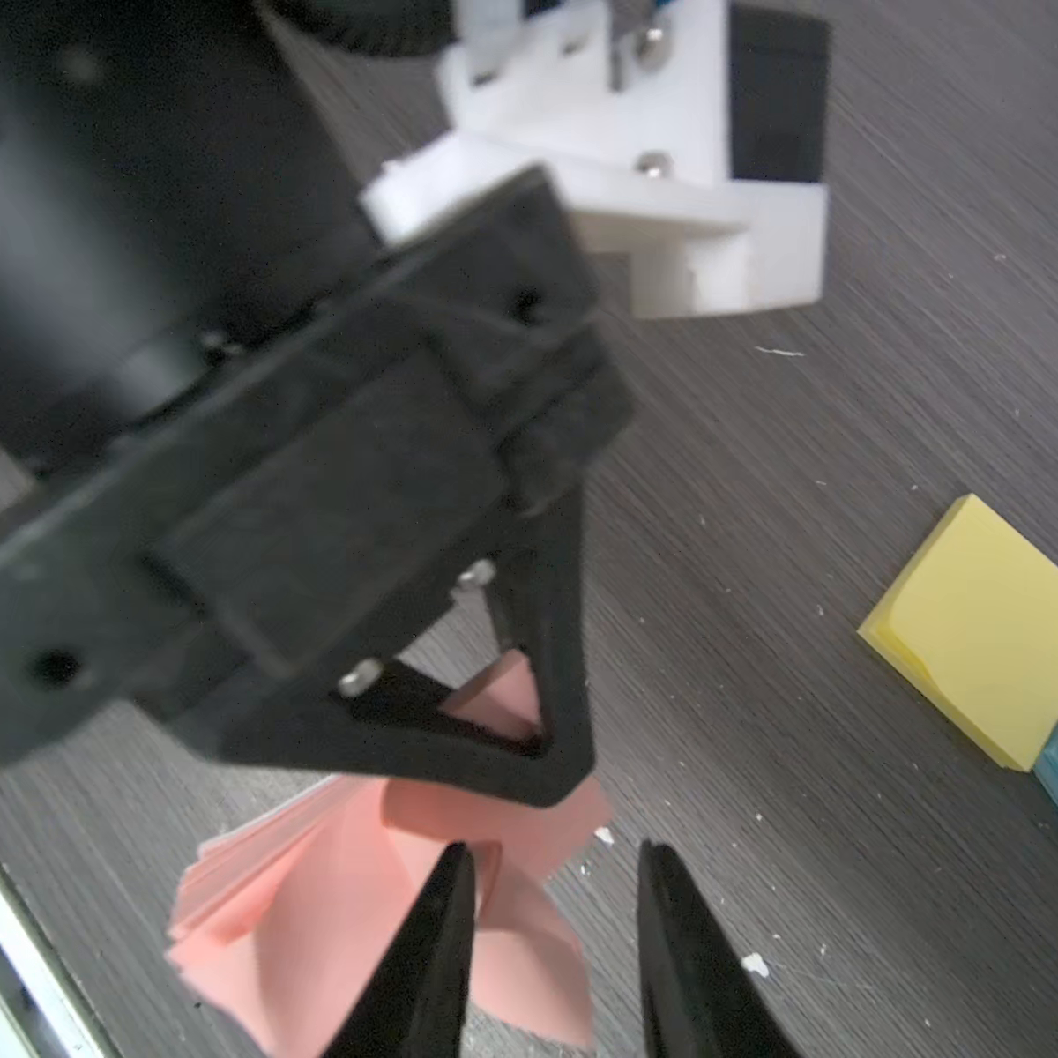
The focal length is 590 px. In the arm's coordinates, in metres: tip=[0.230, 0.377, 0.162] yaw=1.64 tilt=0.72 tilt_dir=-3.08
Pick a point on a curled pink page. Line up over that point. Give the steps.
Curled pink page: pixel (296, 894)
Spot straight below the gripper: (570, 822)
Gap right in the picture ≈ -0.048 m
Gap up in the picture ≈ -0.006 m
Picture right, in the arm's axes = (cos(yaw), sin(yaw)) = (cos(1.64), sin(1.64)) = (-0.069, 0.998)
Picture up, in the arm's axes = (-sin(yaw), cos(yaw)) = (-0.998, -0.069)
Move = gap right * picture right + gap up * picture up = -0.048 * (-0.069, 0.998) + (-0.006) * (-0.998, -0.069) = (0.009, -0.047) m
New position = tip + move = (0.230, 0.377) + (0.009, -0.047) = (0.239, 0.330) m
Distance to move = sqrt(0.009^2 + (-0.047)^2) = 0.048 m
Lined up to begin with (within 0.02 m)? 0.048 >= 0.02, so no
